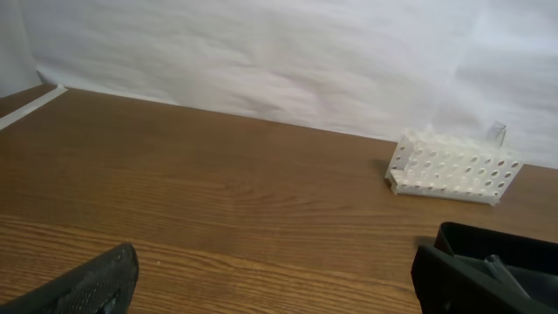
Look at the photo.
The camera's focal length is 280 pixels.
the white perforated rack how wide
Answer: ~0.101 m
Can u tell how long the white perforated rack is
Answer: ~0.189 m
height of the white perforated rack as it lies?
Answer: ~0.090 m
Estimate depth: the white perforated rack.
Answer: ~0.439 m
